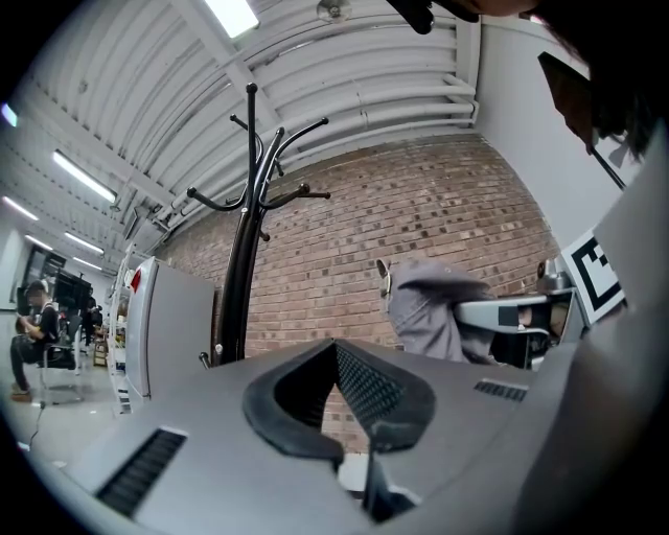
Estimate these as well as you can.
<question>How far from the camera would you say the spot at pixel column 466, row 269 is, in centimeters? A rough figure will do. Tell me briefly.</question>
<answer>It's 73 cm away.</answer>
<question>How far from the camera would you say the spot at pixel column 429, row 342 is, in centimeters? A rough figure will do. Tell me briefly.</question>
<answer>It's 14 cm away.</answer>
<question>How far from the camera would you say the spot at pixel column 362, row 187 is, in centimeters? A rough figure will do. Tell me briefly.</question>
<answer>It's 111 cm away.</answer>
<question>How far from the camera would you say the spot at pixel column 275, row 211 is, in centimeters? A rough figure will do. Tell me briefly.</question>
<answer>It's 130 cm away.</answer>
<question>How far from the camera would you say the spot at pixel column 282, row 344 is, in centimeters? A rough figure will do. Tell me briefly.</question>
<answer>It's 88 cm away.</answer>
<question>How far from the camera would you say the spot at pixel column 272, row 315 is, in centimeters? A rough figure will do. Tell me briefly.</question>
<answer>It's 96 cm away.</answer>
